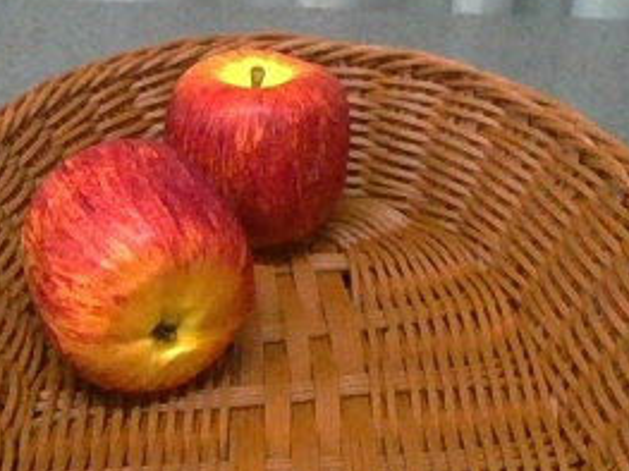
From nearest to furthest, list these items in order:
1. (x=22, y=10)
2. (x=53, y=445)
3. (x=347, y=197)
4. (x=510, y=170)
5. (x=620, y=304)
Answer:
(x=53, y=445) → (x=620, y=304) → (x=510, y=170) → (x=347, y=197) → (x=22, y=10)

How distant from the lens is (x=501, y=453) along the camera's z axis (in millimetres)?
291

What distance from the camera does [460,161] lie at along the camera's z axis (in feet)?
1.25

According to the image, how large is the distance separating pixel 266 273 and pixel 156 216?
9.3cm

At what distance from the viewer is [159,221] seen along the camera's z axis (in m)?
0.26

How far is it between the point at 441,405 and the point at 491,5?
406mm

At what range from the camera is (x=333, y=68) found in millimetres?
397

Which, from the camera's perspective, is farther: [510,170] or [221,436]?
[510,170]

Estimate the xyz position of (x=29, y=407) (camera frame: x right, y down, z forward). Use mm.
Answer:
(-86, 52, 286)

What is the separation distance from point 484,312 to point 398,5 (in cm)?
36.8

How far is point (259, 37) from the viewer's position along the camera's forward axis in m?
0.40

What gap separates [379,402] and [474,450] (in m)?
0.03

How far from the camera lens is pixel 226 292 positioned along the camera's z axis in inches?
10.92

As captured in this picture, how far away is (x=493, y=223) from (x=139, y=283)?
159mm

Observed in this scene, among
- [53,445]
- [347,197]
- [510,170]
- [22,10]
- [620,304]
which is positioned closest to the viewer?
[53,445]

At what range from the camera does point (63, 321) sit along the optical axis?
26.4 cm

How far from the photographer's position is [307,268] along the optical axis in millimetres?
354

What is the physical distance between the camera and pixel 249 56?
35.4 cm

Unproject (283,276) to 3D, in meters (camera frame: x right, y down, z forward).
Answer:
(-0.012, 0.015, 0.352)

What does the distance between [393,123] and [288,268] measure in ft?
0.27

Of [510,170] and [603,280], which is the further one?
[510,170]

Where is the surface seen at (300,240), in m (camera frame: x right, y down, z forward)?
(-0.006, 0.001, 0.355)

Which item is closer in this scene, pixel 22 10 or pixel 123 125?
pixel 123 125
